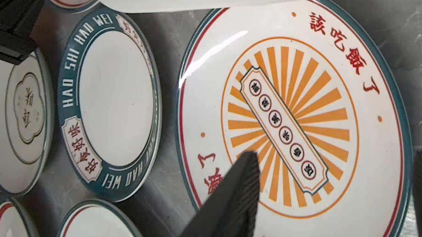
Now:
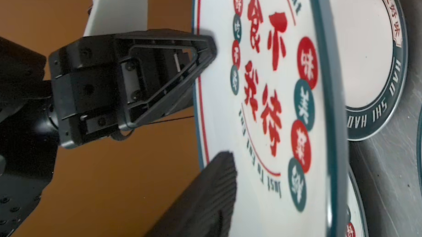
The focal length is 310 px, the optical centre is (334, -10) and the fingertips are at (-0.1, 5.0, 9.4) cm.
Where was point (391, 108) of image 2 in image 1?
[156, 137]
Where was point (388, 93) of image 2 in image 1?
[154, 125]
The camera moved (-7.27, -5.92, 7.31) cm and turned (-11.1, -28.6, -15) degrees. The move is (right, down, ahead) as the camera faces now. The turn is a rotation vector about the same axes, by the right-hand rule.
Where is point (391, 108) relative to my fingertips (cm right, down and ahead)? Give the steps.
Same point in image 1: (156, 137)
Lens distortion: small
Without the rotation = (156, 137) rotated by (11.1, 28.6, 15) degrees = (312, 31)
Shift in x = 312 − 391 = -79 px
Pixels from centre = 312 − 334 = -22 px
Depth = (focal length × move right − pixels from centre × move ahead) ÷ shift = (310 × (-7.27) − (-22) × 7.31) ÷ (-79) = (-2253.7 − (-160.82)) ÷ (-79) = -2092.88 ÷ (-79) = 26.5 cm
Right of the camera ≈ 4.9 cm
Down from the camera ≈ 9.4 cm
From the fingertips = (right, down, depth) − fingertips = (4.9, 9.4, 26.5) − (-0.1, 5.0, 9.4) = (5.0, 4.4, 17.1) cm
Is that point where the fingertips would close? no
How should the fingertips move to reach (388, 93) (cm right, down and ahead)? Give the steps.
Same point in image 1: (154, 125)
Lens distortion: small
Without the rotation = (154, 125) rotated by (11.1, 28.6, 15) degrees = (313, 21)
Shift in x = 313 − 388 = -75 px
Pixels from centre = 313 − 334 = -21 px
Depth = (focal length × move right − pixels from centre × move ahead) ÷ shift = (310 × (-7.27) − (-21) × 7.31) ÷ (-75) = (-2253.7 − (-153.51)) ÷ (-75) = -2100.19 ÷ (-75) = 28.0 cm
Right of the camera ≈ 4.8 cm
Down from the camera ≈ 8.7 cm
From the fingertips = (right, down, depth) − fingertips = (4.8, 8.7, 28.0) − (-0.1, 5.0, 9.4) = (4.9, 3.7, 18.6) cm
Is that point where the fingertips would close? no
